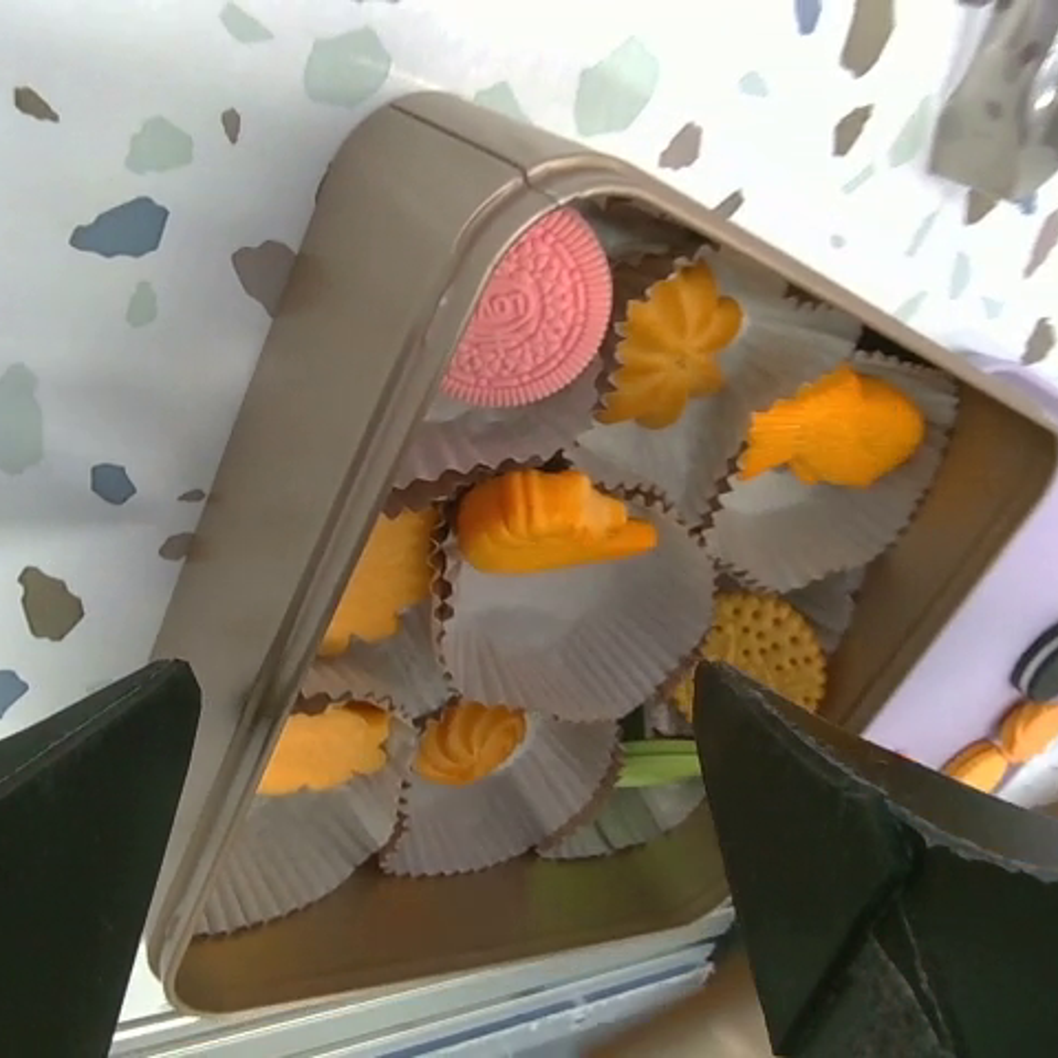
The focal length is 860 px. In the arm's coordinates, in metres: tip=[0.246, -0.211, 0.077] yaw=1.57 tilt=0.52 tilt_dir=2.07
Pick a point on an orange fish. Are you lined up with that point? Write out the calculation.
Orange fish: pixel (849, 428)
Spot straight below the gripper: (356, 550)
Offset right in the image ≈ 0.138 m
Offset up in the image ≈ -0.001 m
Image right, in the arm's axes = (cos(yaw), sin(yaw)) = (cos(1.57), sin(1.57)) = (0.001, 1.000)
Image up, in the arm's axes = (-sin(yaw), cos(yaw)) = (-1.000, 0.001)
Move = offset right × image right + offset up × image up = 0.138 × (0.001, 1.000) + (-0.001) × (-1.000, 0.001) = (0.001, 0.138) m
Target = tip + move = (0.246, -0.211) + (0.001, 0.138) = (0.247, -0.073) m
Distance to move = √(0.001² + 0.138²) = 0.138 m
Lined up (within 0.02 m)? 0.138 ≥ 0.02, so no
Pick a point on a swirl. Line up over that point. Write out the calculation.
Swirl: pixel (470, 739)
Spot straight below the gripper: (356, 550)
Offset right in the image ≈ 0.029 m
Offset up in the image ≈ -0.076 m
Image right, in the arm's axes = (cos(yaw), sin(yaw)) = (cos(1.57), sin(1.57)) = (0.001, 1.000)
Image up, in the arm's axes = (-sin(yaw), cos(yaw)) = (-1.000, 0.001)
Move = offset right × image right + offset up × image up = 0.029 × (0.001, 1.000) + (-0.076) × (-1.000, 0.001) = (0.076, 0.029) m
Target = tip + move = (0.246, -0.211) + (0.076, 0.029) = (0.322, -0.182) m
Distance to move = √(0.076² + 0.029²) = 0.081 m
Already lined up (within 0.02 m)? 0.081 ≥ 0.02, so no
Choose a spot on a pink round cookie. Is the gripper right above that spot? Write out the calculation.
Pink round cookie: pixel (534, 331)
Spot straight below the gripper: (356, 550)
Offset right in the image ≈ 0.036 m
Offset up in the image ≈ 0.044 m
Image right, in the arm's axes = (cos(yaw), sin(yaw)) = (cos(1.57), sin(1.57)) = (0.001, 1.000)
Image up, in the arm's axes = (-sin(yaw), cos(yaw)) = (-1.000, 0.001)
Move = offset right × image right + offset up × image up = 0.036 × (0.001, 1.000) + 0.044 × (-1.000, 0.001) = (-0.044, 0.036) m
Target = tip + move = (0.246, -0.211) + (-0.044, 0.036) = (0.202, -0.175) m
Distance to move = √((-0.044)² + 0.036²) = 0.057 m
Lined up (within 0.02 m)? 0.057 ≥ 0.02, so no
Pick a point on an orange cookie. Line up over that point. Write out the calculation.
Orange cookie: pixel (1034, 726)
Spot straight below the gripper: (356, 550)
Offset right in the image ≈ 0.372 m
Offset up in the image ≈ -0.239 m
Image right, in the arm's axes = (cos(yaw), sin(yaw)) = (cos(1.57), sin(1.57)) = (0.001, 1.000)
Image up, in the arm's axes = (-sin(yaw), cos(yaw)) = (-1.000, 0.001)
Move = offset right × image right + offset up × image up = 0.372 × (0.001, 1.000) + (-0.239) × (-1.000, 0.001) = (0.239, 0.372) m
Target = tip + move = (0.246, -0.211) + (0.239, 0.372) = (0.485, 0.161) m
Distance to move = √(0.239² + 0.372²) = 0.442 m
Already lined up (within 0.02 m)? 0.442 ≥ 0.02, so no
